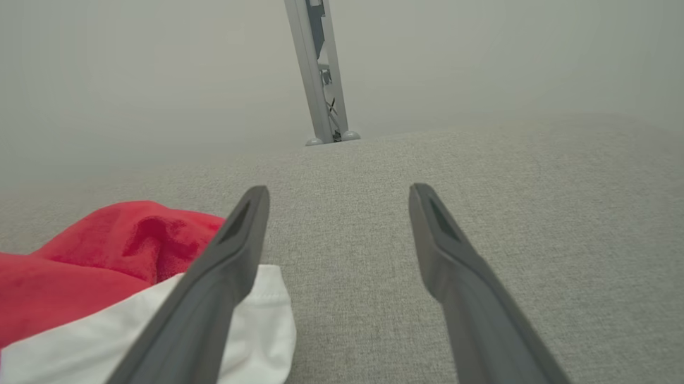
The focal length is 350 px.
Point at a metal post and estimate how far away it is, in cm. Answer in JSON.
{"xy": [307, 24], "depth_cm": 61.8}
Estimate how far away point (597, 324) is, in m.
0.173
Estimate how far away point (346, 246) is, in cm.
24.4
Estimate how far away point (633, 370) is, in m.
0.152
